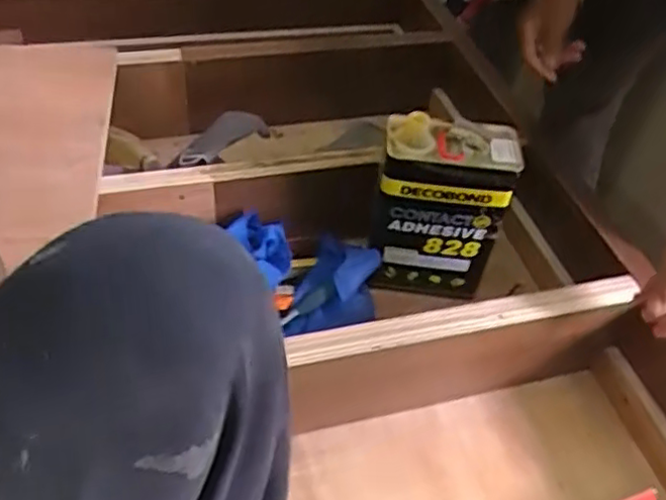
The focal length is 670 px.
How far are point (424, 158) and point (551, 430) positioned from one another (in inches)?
13.97

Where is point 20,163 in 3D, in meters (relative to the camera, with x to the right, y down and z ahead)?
(-0.386, -0.107, 0.831)

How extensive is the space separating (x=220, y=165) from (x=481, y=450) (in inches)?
18.79

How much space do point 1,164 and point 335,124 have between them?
0.517 meters

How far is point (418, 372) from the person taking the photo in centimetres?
76.3

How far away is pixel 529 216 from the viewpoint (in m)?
0.950

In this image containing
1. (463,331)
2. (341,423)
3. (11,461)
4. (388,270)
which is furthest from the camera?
(388,270)

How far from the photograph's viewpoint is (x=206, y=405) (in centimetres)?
29.6

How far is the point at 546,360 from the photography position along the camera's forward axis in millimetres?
830

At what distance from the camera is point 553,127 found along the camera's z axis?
0.931 meters

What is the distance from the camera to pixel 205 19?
108.7cm

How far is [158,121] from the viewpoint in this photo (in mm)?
1075

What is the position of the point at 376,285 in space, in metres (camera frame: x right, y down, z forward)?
(0.060, 0.049, 0.933)

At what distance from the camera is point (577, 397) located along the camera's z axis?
81.2 centimetres

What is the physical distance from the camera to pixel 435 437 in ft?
2.596

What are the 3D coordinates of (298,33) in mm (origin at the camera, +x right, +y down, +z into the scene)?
(-56, -353, 1097)

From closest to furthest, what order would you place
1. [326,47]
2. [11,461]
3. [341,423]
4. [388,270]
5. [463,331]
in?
1. [11,461]
2. [463,331]
3. [341,423]
4. [388,270]
5. [326,47]

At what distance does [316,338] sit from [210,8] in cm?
60.3

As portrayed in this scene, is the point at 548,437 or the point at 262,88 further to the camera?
the point at 262,88

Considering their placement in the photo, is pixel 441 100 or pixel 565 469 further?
pixel 441 100

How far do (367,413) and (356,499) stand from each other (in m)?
0.102

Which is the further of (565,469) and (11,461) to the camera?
(565,469)

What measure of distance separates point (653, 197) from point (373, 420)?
0.813 m
